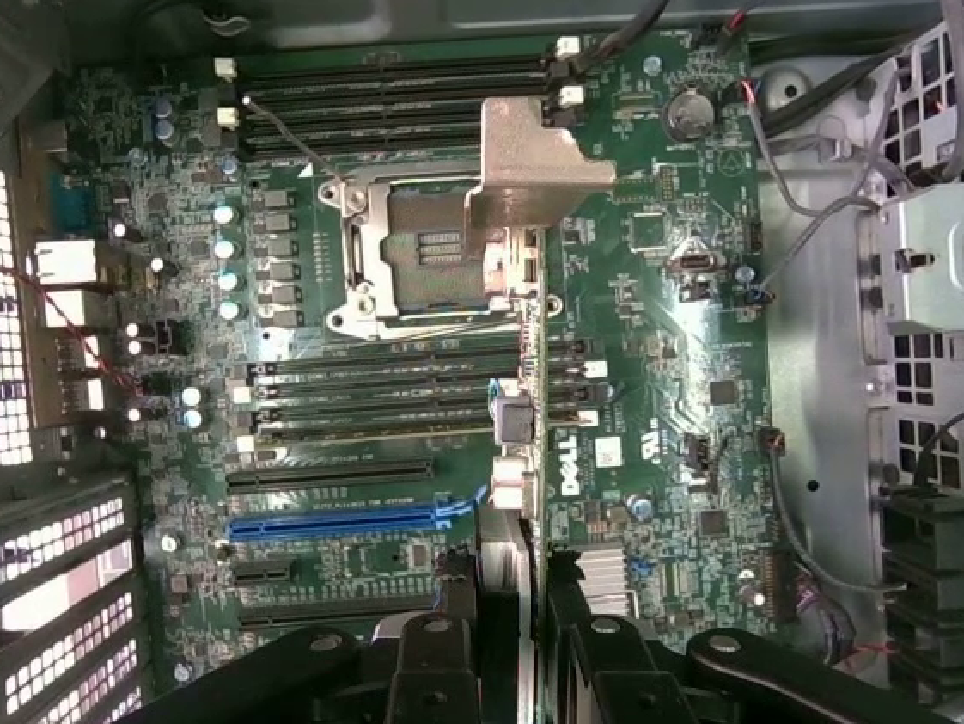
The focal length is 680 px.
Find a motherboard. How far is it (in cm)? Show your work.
Location: (322, 367)
Endpoints: (127, 377), (763, 328)
Apparent size = √((763 − 127)² + (377 − 328)²) = 638 px
Actual size ≈ 28.0 cm
Depth = focal length × actual size / apparent size = 680 × 28.0 / 638 = 29.8 cm
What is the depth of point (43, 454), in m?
0.265
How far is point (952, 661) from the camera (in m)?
0.233
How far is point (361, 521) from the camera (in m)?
0.296
